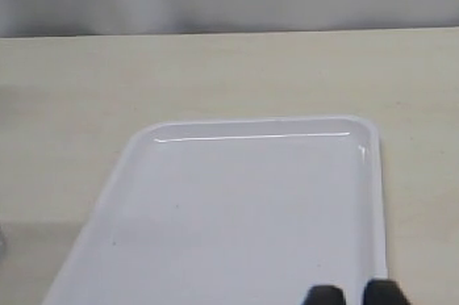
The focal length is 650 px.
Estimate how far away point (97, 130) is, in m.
0.537
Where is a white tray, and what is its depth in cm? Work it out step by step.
Position in the image: (218, 218)
Endpoints: (64, 263), (384, 251)
Apparent size = √((384 − 64)² + (263 − 251)²) = 320 px
Physical size ≈ 19.4 cm
Distance = focal length × physical size ÷ apparent size = 650 × 19.4 ÷ 320 = 39.4 cm
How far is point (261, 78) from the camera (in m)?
0.604
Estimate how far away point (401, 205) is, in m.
0.440
